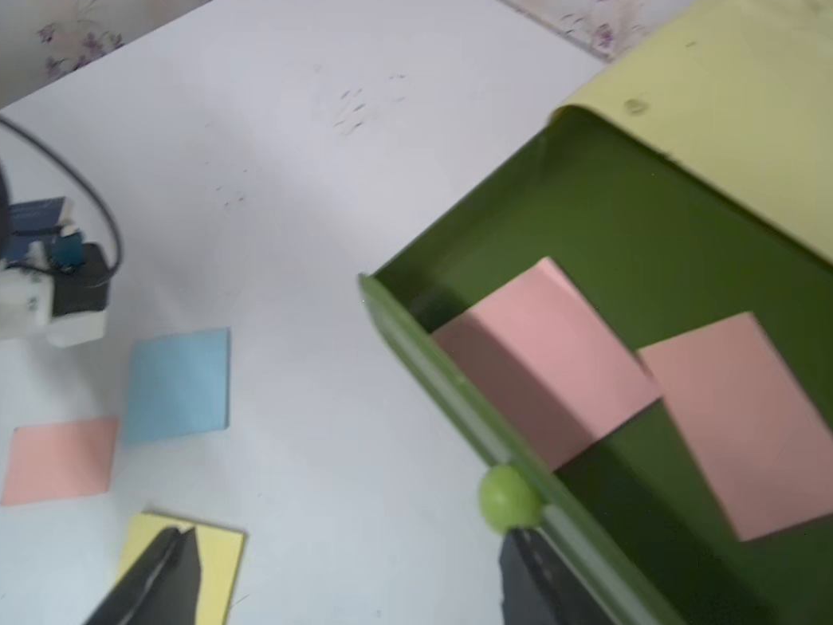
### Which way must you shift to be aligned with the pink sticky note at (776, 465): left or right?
Right

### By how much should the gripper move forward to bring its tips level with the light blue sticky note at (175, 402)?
Around 10.0 inches

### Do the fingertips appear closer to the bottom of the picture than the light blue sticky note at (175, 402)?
Yes

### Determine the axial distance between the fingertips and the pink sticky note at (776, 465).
Around 3.8 inches

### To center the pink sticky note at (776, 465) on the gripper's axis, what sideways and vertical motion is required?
6.9 inches right and 3.1 inches down

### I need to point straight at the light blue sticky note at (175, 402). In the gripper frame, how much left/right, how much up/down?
4.9 inches left and 7.5 inches down

